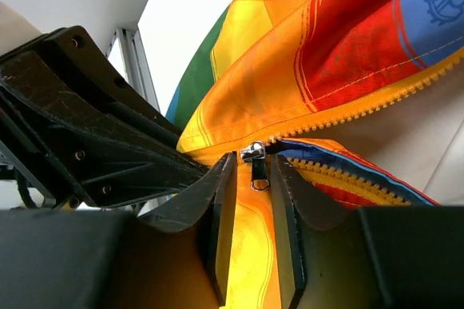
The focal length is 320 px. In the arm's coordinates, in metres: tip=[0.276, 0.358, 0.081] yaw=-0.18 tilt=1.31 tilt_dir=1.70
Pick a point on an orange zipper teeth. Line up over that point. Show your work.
Orange zipper teeth: at (348, 179)
Where the gripper would land: (252, 160)
Gap right in the picture ≈ 0.038 m
Gap up in the picture ≈ -0.011 m
Picture right, in the arm's axes = (cos(yaw), sin(yaw)) = (cos(-0.18), sin(-0.18)) = (0.984, -0.179)
Picture up, in the arm's axes = (-sin(yaw), cos(yaw)) = (0.179, 0.984)
Move = gap right × picture right + gap up × picture up = 0.038 × (0.984, -0.179) + (-0.011) × (0.179, 0.984) = (0.035, -0.018) m
Target = tip + move = (0.276, 0.358) + (0.035, -0.018) = (0.311, 0.340) m
Length of the move = √(0.035² + (-0.018)²) = 0.039 m
Lined up before moving (within 0.02 m)? 0.039 ≥ 0.02, so no
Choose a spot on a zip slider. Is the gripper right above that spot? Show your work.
Zip slider: at (254, 153)
Where the gripper would land: (252, 160)
Gap right in the picture ≈ 0.006 m
Gap up in the picture ≈ 0.002 m
Picture right, in the arm's axes = (cos(yaw), sin(yaw)) = (cos(-0.18), sin(-0.18)) = (0.984, -0.179)
Picture up, in the arm's axes = (-sin(yaw), cos(yaw)) = (0.179, 0.984)
Move = gap right × picture right + gap up × picture up = 0.006 × (0.984, -0.179) + 0.002 × (0.179, 0.984) = (0.006, 0.001) m
Target = tip + move = (0.276, 0.358) + (0.006, 0.001) = (0.282, 0.359) m
Length of the move = √(0.006² + 0.001²) = 0.006 m
Lined up (within 0.02 m)? 0.006 < 0.02, so yes
